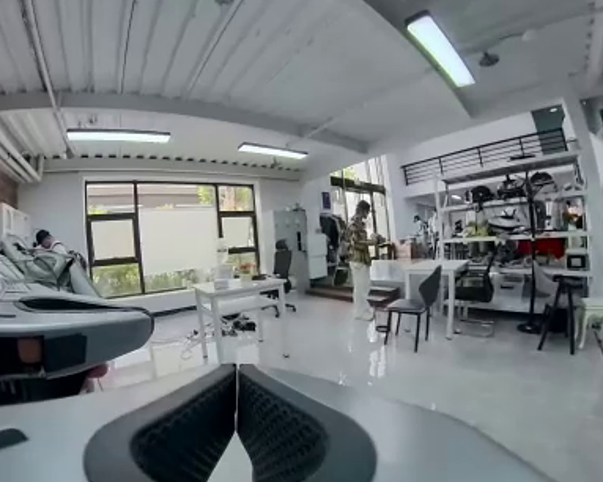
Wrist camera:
(1) What's the distance from my viewpoint to the point at (436, 120)? Use meters. Round it.
Solution: 3.5 meters
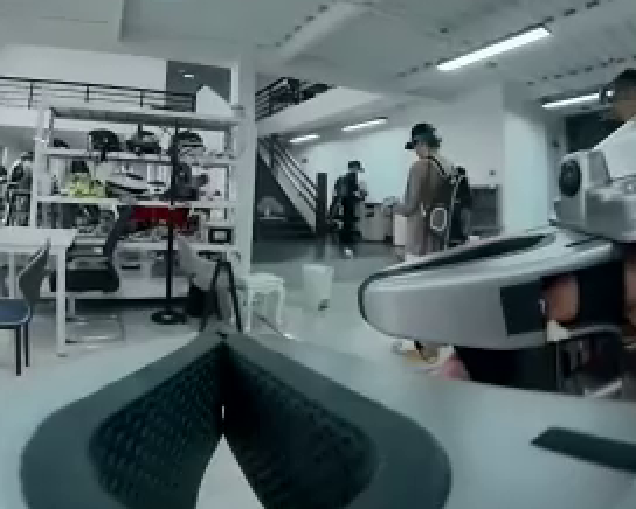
(2) What's the distance from my viewpoint to the point at (244, 110)? Use meters. Round it.
Solution: 3.6 meters
